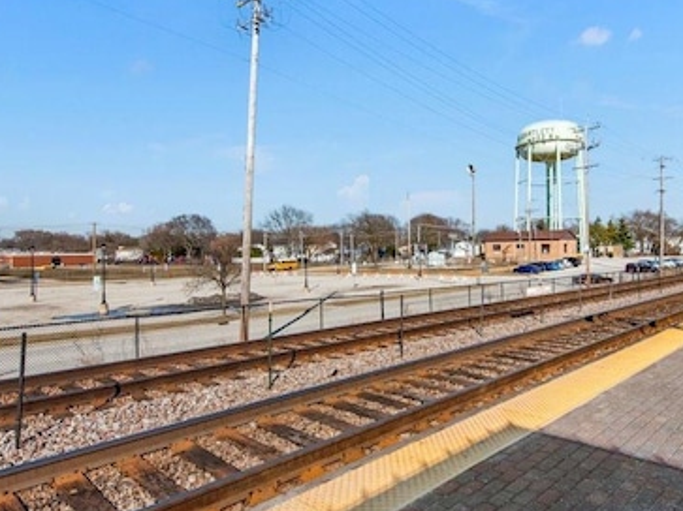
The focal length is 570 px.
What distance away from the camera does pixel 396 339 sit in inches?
581

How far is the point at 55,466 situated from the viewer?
565cm

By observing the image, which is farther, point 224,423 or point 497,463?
point 224,423

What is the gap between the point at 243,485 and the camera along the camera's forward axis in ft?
16.8

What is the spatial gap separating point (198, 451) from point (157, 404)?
3019mm

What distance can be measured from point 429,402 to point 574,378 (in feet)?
11.1

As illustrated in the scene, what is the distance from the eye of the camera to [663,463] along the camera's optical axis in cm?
565

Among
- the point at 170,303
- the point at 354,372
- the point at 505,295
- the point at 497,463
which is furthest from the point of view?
the point at 170,303

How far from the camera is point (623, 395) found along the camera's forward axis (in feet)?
27.2

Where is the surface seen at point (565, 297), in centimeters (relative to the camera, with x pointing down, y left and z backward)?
(186, -980, -2472)

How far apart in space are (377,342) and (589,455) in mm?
8646

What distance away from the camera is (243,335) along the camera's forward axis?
53.6ft

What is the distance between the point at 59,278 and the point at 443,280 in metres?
56.3

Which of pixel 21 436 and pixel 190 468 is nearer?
pixel 190 468

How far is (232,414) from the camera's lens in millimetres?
7115

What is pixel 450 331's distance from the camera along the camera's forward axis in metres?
16.5

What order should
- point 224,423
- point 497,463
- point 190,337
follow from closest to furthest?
point 497,463 < point 224,423 < point 190,337

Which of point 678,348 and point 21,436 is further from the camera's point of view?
point 678,348

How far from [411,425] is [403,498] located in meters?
2.13

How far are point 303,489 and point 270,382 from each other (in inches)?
207

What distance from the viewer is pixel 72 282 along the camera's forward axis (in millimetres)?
70017

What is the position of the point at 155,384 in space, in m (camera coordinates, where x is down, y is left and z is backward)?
(2.19, 3.15, -10.04)

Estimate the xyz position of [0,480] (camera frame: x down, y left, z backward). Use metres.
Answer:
(1.96, 2.97, -5.26)
